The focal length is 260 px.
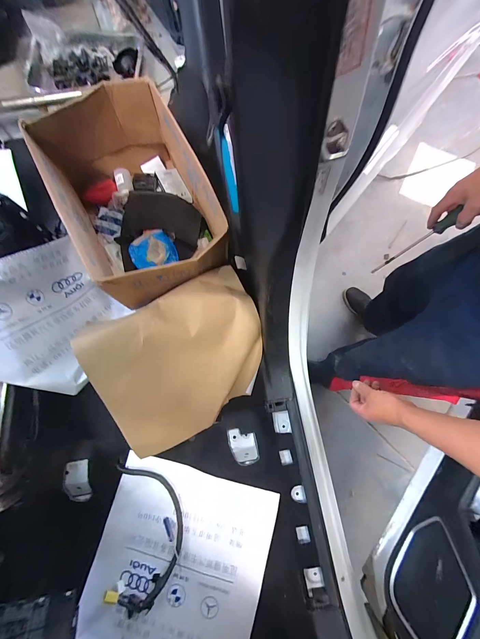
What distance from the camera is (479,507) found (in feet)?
1.84

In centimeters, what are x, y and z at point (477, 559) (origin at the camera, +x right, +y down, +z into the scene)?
(43.7, 44.2, 48.7)

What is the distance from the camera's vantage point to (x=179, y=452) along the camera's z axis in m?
0.72

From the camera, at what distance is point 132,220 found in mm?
853

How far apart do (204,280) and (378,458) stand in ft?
3.49

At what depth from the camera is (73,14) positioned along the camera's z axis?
92.2 centimetres

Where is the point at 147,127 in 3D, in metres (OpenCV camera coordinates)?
(-0.267, -0.555, 0.764)

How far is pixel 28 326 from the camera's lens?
0.71 meters

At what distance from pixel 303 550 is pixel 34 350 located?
876mm

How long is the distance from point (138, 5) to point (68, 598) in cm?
175.1

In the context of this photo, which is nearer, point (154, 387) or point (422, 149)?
point (154, 387)

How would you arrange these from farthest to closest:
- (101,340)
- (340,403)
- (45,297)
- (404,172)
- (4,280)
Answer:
(404,172) → (340,403) → (45,297) → (4,280) → (101,340)

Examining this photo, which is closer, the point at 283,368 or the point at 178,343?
the point at 178,343

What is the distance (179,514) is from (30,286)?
737mm

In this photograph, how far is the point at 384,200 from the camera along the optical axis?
4.698 feet

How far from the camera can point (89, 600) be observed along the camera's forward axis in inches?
25.63

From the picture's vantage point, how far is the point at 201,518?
0.69 meters

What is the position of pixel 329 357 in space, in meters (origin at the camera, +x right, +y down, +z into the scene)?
(0.350, 0.149, 1.034)

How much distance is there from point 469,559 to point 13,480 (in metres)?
0.97

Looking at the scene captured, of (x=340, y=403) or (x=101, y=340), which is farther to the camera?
(x=340, y=403)

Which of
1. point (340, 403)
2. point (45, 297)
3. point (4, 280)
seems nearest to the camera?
point (4, 280)

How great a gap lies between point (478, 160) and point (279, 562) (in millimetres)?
2193

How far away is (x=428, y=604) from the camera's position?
487 millimetres
